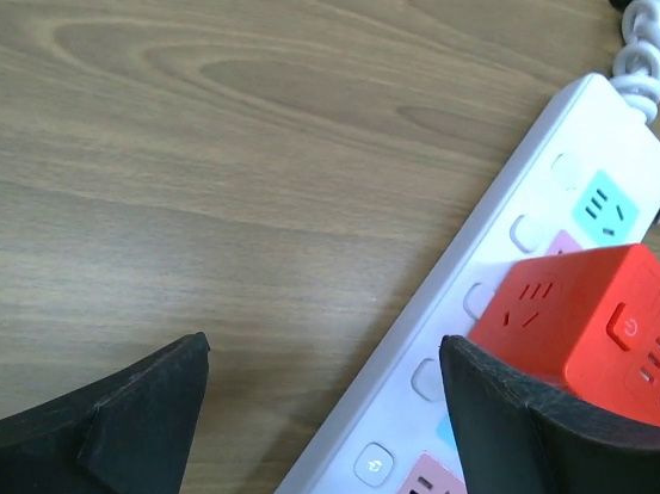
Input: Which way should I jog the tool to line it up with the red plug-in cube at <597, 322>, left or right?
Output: Right
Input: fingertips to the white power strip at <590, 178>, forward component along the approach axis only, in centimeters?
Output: 10.6 centimeters
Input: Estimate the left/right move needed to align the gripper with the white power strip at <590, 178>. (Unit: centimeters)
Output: 12.8 centimeters right
